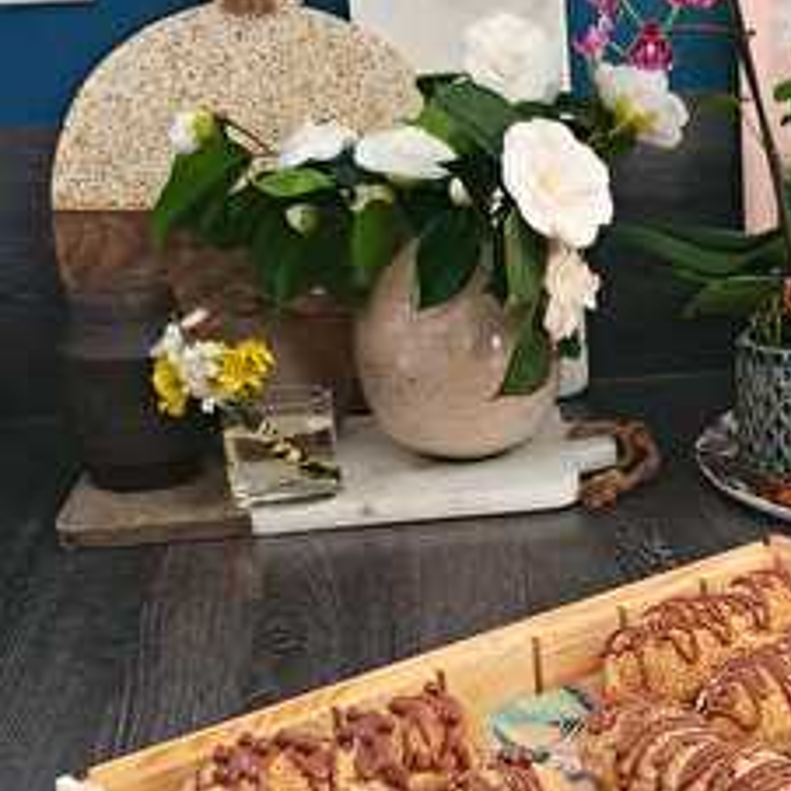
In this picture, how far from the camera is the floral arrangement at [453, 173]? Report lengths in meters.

1.45 m

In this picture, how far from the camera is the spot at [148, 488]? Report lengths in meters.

1.52 m

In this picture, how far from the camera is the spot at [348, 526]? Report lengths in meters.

1.48 m

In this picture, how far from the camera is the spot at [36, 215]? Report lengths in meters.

1.64 m

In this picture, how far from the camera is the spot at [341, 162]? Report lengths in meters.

1.48 m

